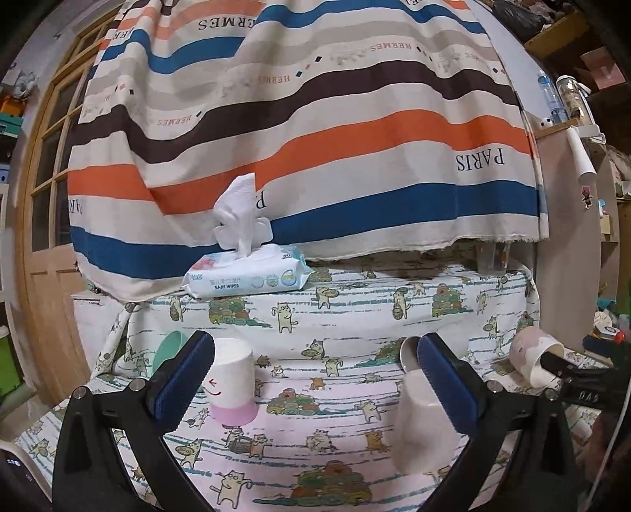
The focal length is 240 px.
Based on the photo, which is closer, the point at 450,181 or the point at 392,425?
the point at 392,425

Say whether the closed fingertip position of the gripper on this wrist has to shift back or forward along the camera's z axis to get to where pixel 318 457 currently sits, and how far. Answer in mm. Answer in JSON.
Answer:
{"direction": "forward", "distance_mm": 74}

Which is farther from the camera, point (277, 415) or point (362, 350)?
point (362, 350)

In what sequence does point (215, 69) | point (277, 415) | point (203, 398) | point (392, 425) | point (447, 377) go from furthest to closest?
point (215, 69) > point (203, 398) > point (277, 415) > point (392, 425) > point (447, 377)

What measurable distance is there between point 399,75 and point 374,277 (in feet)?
1.36

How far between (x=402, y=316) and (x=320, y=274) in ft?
0.60

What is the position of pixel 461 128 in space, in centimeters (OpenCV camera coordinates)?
(31.5, -28.9, 39.2)

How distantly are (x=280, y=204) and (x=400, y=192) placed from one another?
21.9cm

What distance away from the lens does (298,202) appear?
0.44 m

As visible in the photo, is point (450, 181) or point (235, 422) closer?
point (235, 422)

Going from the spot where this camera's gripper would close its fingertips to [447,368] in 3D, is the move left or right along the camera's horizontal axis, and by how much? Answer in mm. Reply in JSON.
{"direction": "right", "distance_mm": 51}

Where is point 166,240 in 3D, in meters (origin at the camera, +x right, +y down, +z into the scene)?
(-0.274, -0.043, 0.388)

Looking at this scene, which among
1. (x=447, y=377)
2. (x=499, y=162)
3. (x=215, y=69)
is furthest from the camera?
(x=215, y=69)

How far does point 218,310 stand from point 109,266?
236mm

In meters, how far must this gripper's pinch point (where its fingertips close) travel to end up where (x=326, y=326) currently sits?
0.26

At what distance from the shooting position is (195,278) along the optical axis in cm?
36.0

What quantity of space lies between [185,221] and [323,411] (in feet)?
1.35

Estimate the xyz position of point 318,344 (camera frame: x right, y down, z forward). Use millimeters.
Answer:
(6, 134, 385)

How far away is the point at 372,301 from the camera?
0.40 m

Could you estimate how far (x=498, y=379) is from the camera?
0.29m

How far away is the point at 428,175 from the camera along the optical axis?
35.2cm

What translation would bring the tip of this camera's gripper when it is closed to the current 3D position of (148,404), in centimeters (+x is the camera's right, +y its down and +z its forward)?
(-5.4, 1.2, -7.5)

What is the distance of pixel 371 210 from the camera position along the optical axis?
42.5 cm

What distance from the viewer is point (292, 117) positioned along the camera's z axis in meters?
0.41

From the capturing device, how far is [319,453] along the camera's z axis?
21.1 cm

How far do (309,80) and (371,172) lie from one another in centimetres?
23.3

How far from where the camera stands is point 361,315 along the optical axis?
1.277 ft
